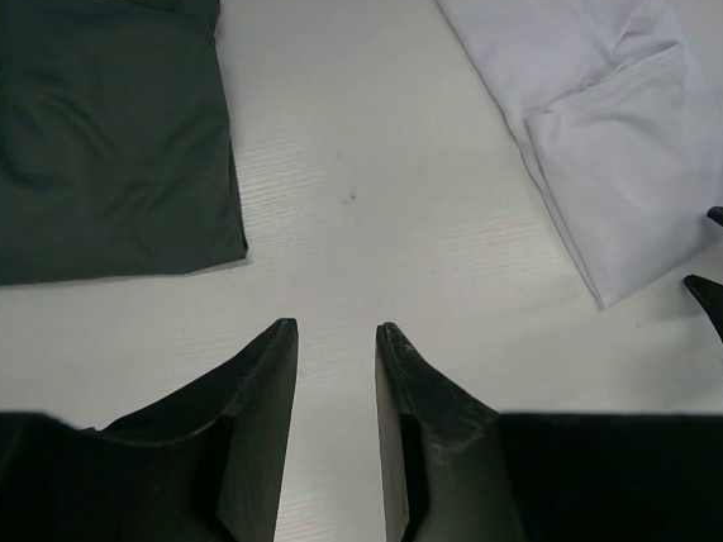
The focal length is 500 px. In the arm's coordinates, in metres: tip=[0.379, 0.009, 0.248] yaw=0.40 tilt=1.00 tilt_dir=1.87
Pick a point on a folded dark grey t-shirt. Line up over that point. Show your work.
Folded dark grey t-shirt: at (91, 128)
Going straight down, the gripper lands at: (299, 329)
Offset right in the picture ~ -0.143 m
Offset up in the picture ~ 0.133 m
Picture right, in the arm's axes = (cos(yaw), sin(yaw)) = (cos(0.40), sin(0.40)) = (0.921, 0.389)
Picture up, in the arm's axes = (-sin(yaw), cos(yaw)) = (-0.389, 0.921)
Move = offset right * picture right + offset up * picture up = -0.143 * (0.921, 0.389) + 0.133 * (-0.389, 0.921) = (-0.183, 0.067) m
New position = tip + move = (0.379, 0.009) + (-0.183, 0.067) = (0.196, 0.076) m
Distance to move = sqrt((-0.183)**2 + 0.067**2) = 0.195 m
Lined up to begin with (within 0.02 m)? 0.195 >= 0.02, so no
